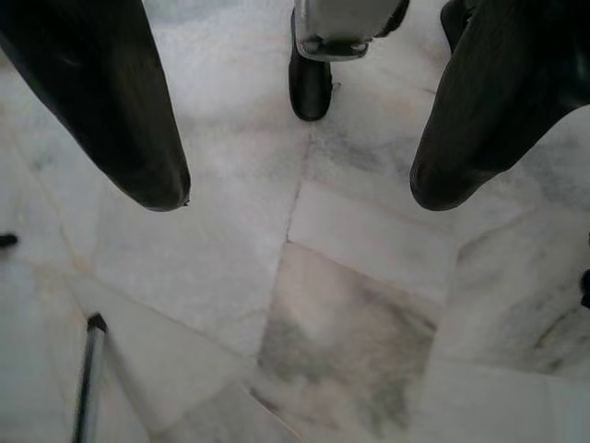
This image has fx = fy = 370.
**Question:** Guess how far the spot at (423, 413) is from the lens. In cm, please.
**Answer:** About 68.4 cm

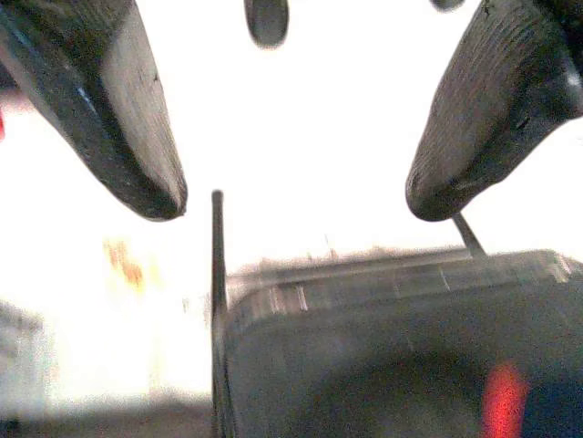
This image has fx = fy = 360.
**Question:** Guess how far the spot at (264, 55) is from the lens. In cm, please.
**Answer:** About 71.0 cm

